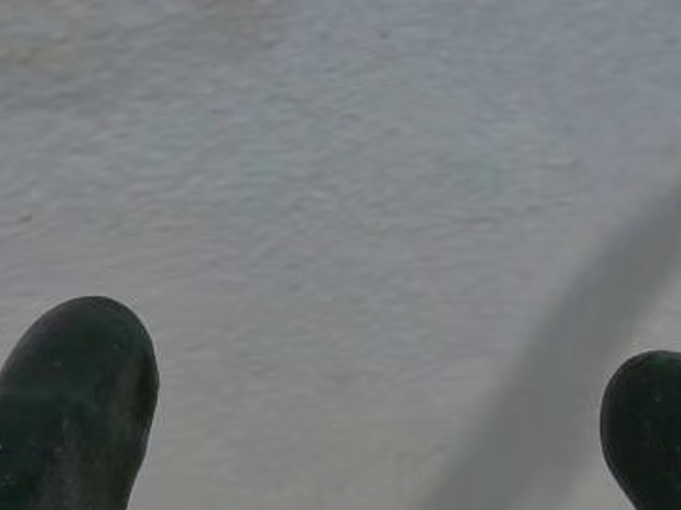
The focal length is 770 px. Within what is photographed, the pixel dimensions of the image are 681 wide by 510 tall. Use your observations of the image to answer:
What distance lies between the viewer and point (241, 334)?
0.169 meters

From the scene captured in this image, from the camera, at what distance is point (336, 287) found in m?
0.170

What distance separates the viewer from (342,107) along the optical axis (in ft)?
0.486

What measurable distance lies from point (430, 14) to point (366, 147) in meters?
0.027

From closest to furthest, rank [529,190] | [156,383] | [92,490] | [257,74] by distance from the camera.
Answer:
[92,490], [156,383], [257,74], [529,190]

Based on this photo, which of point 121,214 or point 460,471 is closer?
point 121,214

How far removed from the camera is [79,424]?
0.072 meters

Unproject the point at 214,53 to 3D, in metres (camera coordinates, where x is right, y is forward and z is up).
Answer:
(-0.022, 0.136, 0.035)

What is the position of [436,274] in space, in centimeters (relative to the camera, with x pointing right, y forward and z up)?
(2.2, 17.6, -0.5)

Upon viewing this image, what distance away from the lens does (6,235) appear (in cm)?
14.2

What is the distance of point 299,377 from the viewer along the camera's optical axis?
0.180 metres

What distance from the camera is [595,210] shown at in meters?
0.179

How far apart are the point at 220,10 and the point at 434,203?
60 millimetres

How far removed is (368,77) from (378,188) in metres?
0.024

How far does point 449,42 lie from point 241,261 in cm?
6.0

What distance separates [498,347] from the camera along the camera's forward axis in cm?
19.4

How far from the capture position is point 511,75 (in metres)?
0.155

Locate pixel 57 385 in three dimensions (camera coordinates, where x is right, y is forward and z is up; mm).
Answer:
(-28, 75, -13)

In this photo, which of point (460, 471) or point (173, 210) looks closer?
point (173, 210)

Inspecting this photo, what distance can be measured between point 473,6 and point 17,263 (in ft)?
0.323

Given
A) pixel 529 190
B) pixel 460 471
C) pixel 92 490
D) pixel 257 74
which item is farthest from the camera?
pixel 460 471

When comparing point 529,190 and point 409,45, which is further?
point 529,190

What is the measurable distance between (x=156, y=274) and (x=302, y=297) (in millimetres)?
32
